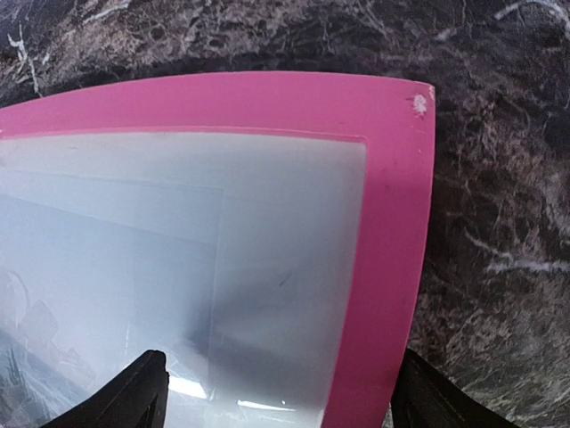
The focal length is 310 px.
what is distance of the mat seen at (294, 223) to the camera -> I'd say 0.106 meters.
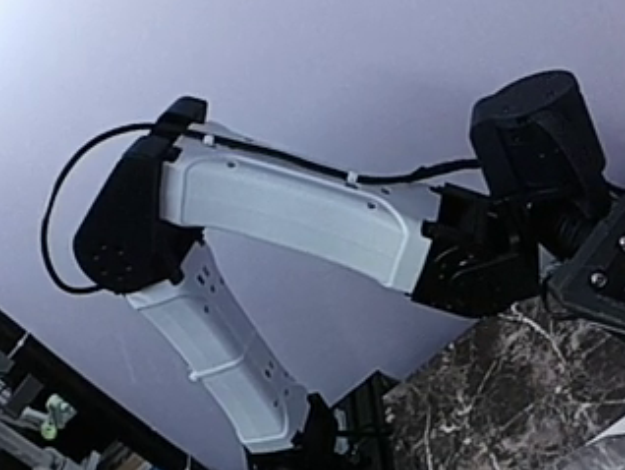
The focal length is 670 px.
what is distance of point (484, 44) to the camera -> I'd say 0.688 meters.
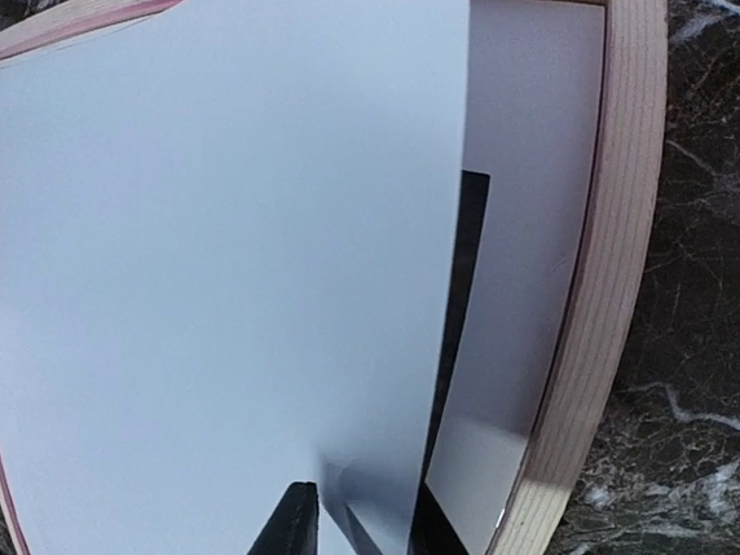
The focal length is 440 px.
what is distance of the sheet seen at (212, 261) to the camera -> I'd say 0.138 meters.
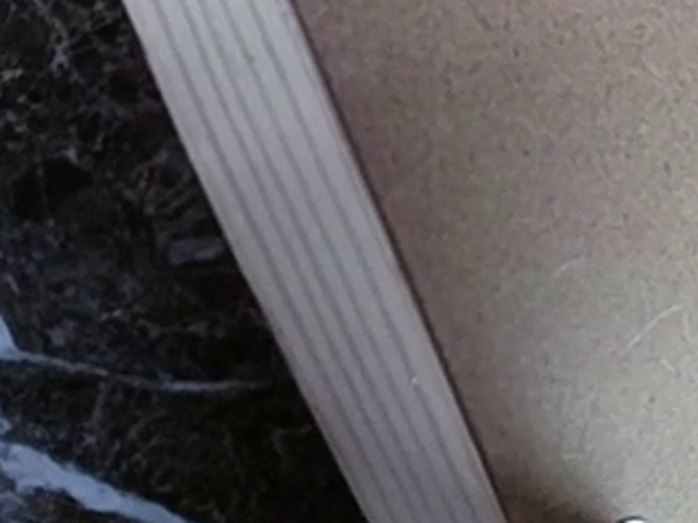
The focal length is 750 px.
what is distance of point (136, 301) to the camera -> I'd say 0.090 meters.
